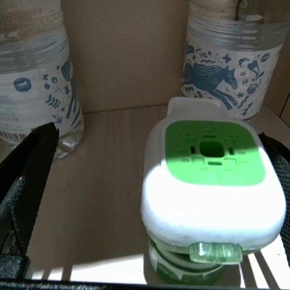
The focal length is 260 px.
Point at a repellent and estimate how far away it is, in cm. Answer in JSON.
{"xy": [213, 193], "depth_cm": 8.2}
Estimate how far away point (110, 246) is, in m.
0.155
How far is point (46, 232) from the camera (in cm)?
16.4
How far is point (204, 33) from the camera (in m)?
0.169
